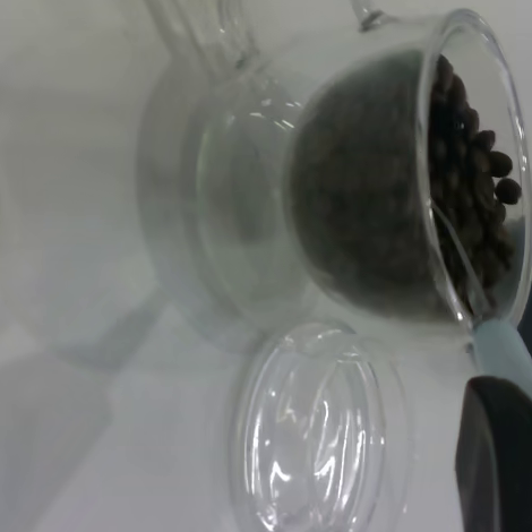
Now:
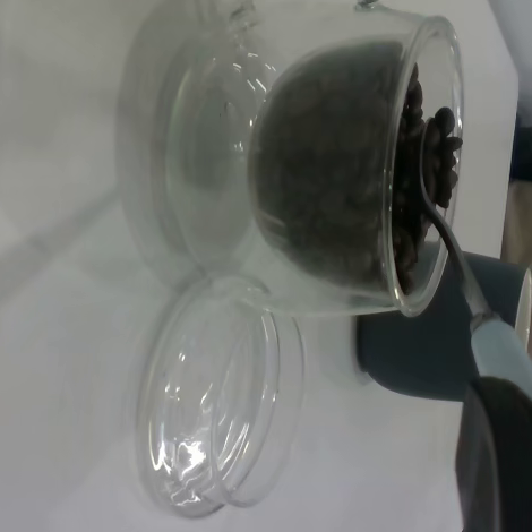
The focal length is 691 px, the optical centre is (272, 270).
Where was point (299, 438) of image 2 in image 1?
[422, 464]
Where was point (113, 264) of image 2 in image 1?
[171, 352]
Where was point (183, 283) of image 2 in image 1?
[252, 347]
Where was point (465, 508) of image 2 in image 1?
on the gripper
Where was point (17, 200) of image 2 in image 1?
[52, 323]
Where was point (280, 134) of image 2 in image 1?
[307, 181]
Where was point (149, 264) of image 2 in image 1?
[210, 339]
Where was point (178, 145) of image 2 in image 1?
[213, 211]
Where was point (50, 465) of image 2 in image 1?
out of view
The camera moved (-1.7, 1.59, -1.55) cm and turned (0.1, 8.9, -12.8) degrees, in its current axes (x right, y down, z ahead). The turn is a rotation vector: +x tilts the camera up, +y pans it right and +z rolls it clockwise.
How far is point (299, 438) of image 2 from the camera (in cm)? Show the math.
Match in image 1: (422, 464)
Lens distortion: small
Corrected for the turn = (422, 464) rotated by (-0.1, -8.9, 12.8) degrees = (268, 478)
Disparity in y = 478 − 438 = 40 px
Pixels from centre = 478 − 270 = 208 px
Depth = (focal length × move down − pixels from centre × move ahead) ÷ disparity = (691 × 1.59 − 208 × (-1.55)) ÷ 40 = (1098.69 − (-322.4)) ÷ 40 = 1421.09 ÷ 40 = 35.5 cm
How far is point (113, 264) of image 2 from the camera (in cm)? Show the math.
Match in image 1: (171, 352)
Lens distortion: small
Corrected for the turn = (171, 352) rotated by (-0.1, -8.9, 12.8) degrees = (42, 319)
Disparity in x = 42 − 113 = -71 px
Pixels from centre = 42 − 272 = -230 px
Depth = (focal length × move right − pixels from centre × move ahead) ÷ disparity = (691 × (-1.7) − (-230) × (-1.55)) ÷ (-71) = (-1174.7 − 356.5) ÷ (-71) = -1531.2 ÷ (-71) = 21.6 cm
